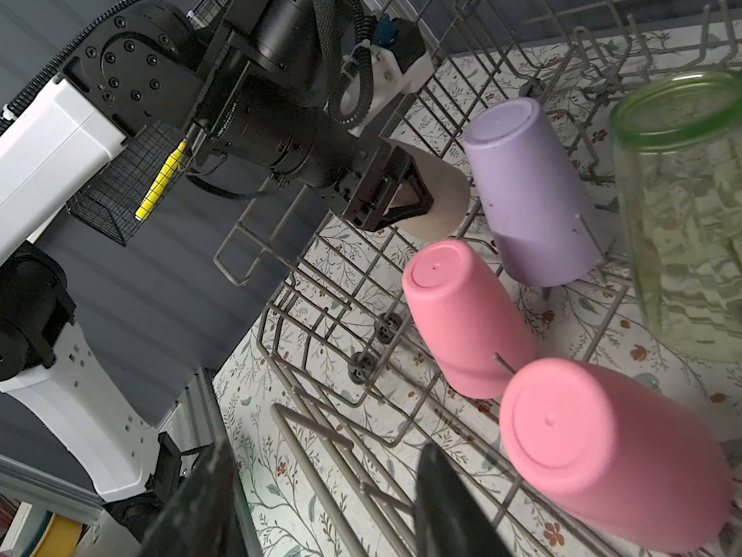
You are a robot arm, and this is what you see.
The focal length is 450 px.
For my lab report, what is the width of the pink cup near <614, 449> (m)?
Approximately 0.067 m.
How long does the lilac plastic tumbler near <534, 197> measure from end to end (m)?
Approximately 0.140 m.
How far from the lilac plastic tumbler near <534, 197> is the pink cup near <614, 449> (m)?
Approximately 0.171 m.
